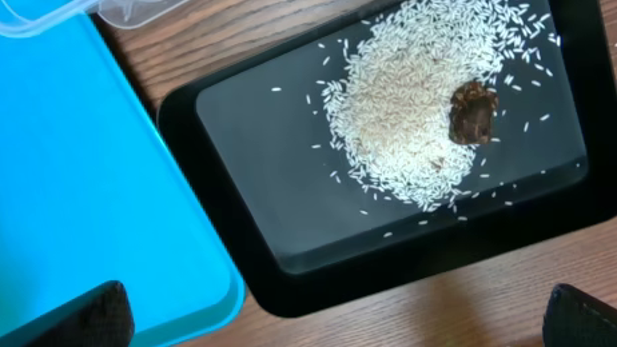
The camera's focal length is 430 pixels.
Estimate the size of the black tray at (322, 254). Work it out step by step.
True size ≈ 28.3 cm
Edge pixels: (218, 229), (610, 58)
Size in pixels = √((610 - 218)² + (229 - 58)²) = 428 px
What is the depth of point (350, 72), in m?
0.297
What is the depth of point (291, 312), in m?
0.325
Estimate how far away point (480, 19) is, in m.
0.281
